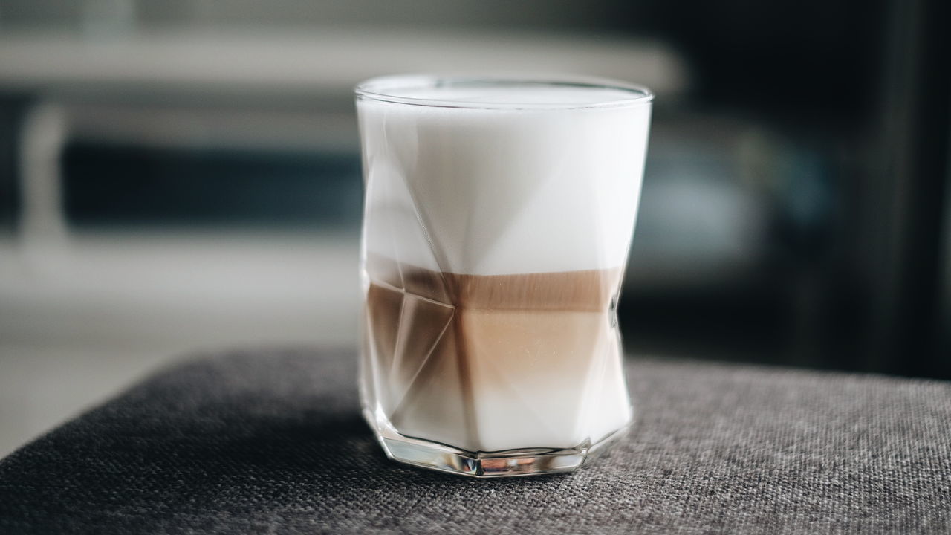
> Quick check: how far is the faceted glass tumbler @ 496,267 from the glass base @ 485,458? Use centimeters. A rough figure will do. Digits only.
5
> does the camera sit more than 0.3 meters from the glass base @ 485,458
Yes.
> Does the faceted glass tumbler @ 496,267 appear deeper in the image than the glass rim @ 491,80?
No.
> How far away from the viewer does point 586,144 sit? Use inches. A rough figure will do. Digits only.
15
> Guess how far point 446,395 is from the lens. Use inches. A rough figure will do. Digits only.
15
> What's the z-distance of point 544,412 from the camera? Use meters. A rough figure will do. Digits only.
0.39
